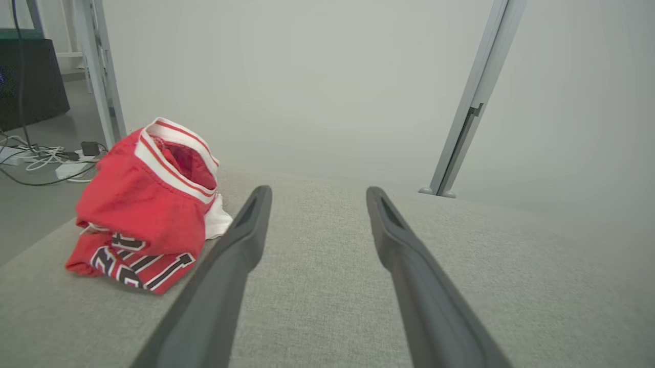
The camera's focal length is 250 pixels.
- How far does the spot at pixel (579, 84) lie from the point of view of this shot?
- 57.8 cm
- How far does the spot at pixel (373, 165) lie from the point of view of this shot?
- 74.0 cm
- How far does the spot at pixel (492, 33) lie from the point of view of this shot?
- 56.2 cm
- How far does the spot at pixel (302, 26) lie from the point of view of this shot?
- 60.3 cm
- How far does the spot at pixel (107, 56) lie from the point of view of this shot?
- 69.0 cm
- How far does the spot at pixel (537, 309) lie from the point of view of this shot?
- 24.3 cm
